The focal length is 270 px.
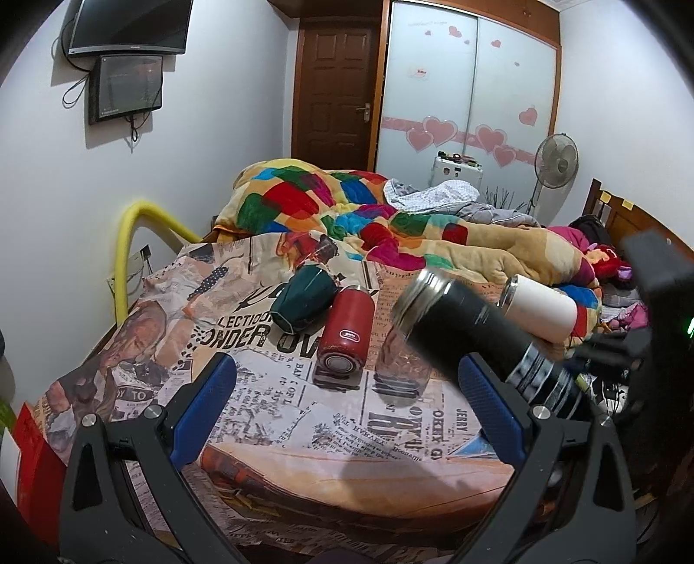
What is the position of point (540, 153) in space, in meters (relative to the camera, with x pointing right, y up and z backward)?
(1.284, 0.843, -1.278)

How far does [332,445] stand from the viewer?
0.811ft

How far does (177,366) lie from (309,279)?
10.30 inches

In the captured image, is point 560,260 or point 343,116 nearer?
point 560,260

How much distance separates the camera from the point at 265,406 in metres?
0.279

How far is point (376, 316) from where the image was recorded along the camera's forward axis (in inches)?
16.07

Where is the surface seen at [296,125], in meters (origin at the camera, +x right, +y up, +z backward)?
(-0.549, 1.669, -2.505)

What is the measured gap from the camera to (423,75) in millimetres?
1576

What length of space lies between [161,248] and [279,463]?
142.0cm

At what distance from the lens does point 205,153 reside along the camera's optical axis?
1416 millimetres

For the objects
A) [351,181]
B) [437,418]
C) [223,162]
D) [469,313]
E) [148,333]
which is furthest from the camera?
[223,162]

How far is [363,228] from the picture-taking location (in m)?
0.832

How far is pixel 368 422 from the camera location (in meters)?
0.270

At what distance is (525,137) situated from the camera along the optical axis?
5.366 ft

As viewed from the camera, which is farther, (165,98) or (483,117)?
(483,117)

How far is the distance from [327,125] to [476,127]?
4.988 feet

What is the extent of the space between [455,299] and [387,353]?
174 millimetres
